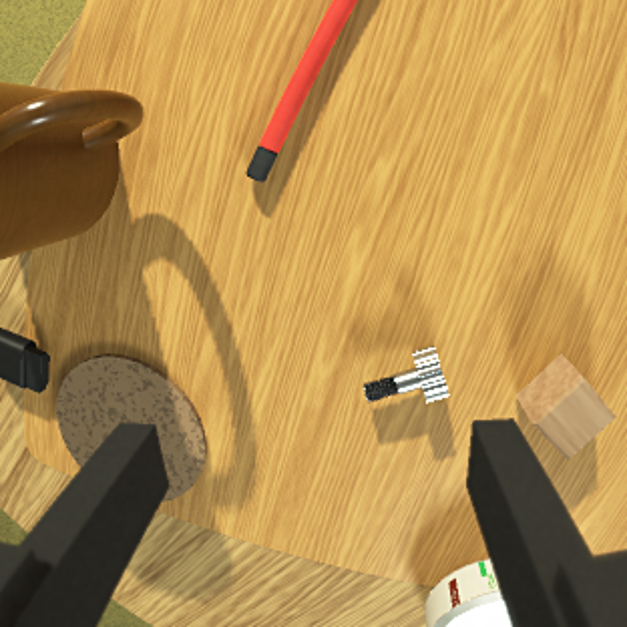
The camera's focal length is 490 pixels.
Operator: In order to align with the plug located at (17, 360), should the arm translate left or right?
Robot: left
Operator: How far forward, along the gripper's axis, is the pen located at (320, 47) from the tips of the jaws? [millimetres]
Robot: ~118 mm
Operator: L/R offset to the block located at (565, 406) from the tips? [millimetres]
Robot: 101 mm right
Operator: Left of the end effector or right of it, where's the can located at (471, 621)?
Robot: right
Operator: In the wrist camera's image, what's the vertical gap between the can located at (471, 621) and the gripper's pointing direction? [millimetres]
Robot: 176 mm down
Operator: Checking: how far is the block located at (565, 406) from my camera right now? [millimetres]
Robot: ~199 mm
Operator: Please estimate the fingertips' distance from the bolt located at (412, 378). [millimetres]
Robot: ~121 mm
